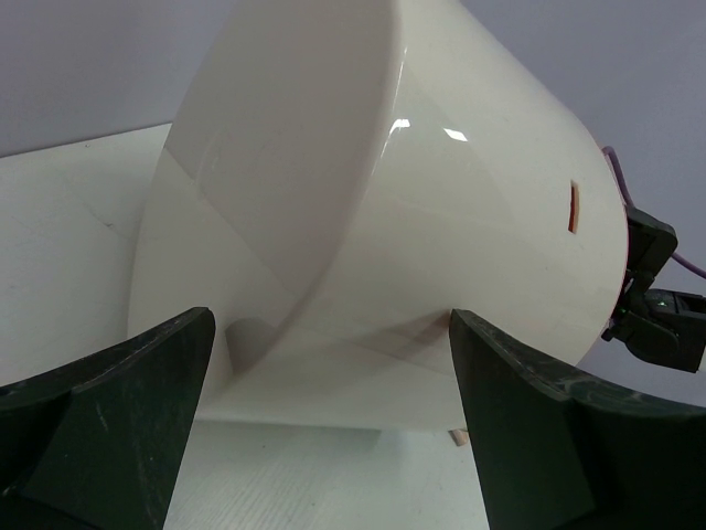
Next, the distance between the spot at (350, 40) and the spot at (458, 112). (in millimetres) Roughly is fine. Return JSON.
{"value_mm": 40}
Of the spot at (458, 112) and the spot at (596, 95), which one is farther from the camera? Return JSON.
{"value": "spot at (596, 95)"}
Could you check which is nearer to the camera, the spot at (81, 367) or the spot at (350, 40)? Return JSON.
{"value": "spot at (81, 367)"}
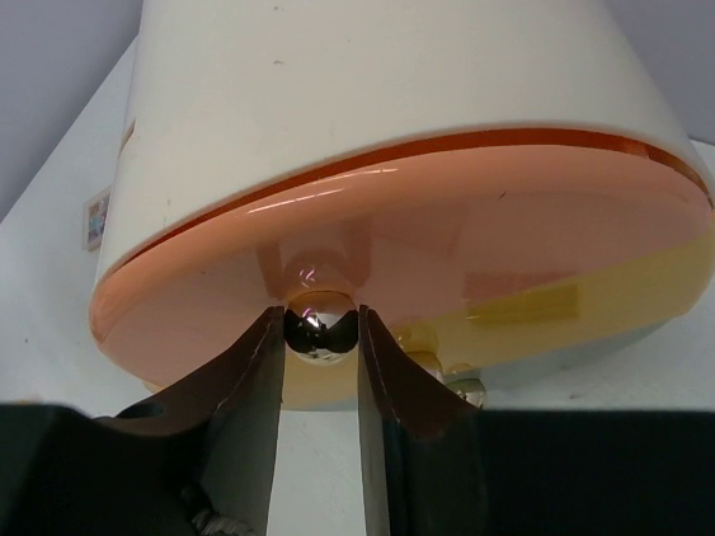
Next, the distance between the spot at (48, 239) and the spot at (682, 155). (in millimetres) Roughly is fine. Return JSON.
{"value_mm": 720}
Of the spot at (443, 261) and the spot at (415, 410), which one is farther from the camera? Return JSON.
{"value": "spot at (443, 261)"}
Could you check which is nearer to the camera, the spot at (66, 134) or the spot at (626, 170)? Return JSON.
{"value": "spot at (626, 170)"}
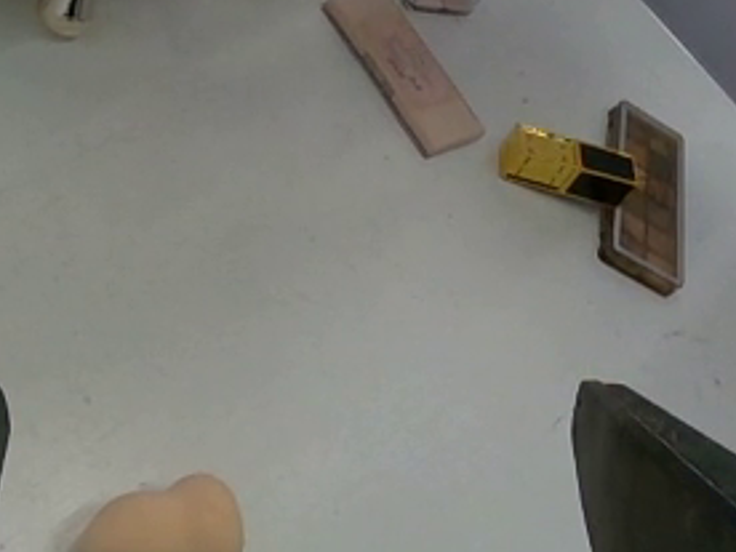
Next, the distance between the spot at (324, 220) and the spot at (332, 185). (in millimetres) Roughly is fine. Return JSON.
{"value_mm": 23}
Of the spot at (697, 497) and the spot at (372, 209), which one is farther from the camera? Return JSON.
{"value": "spot at (372, 209)"}
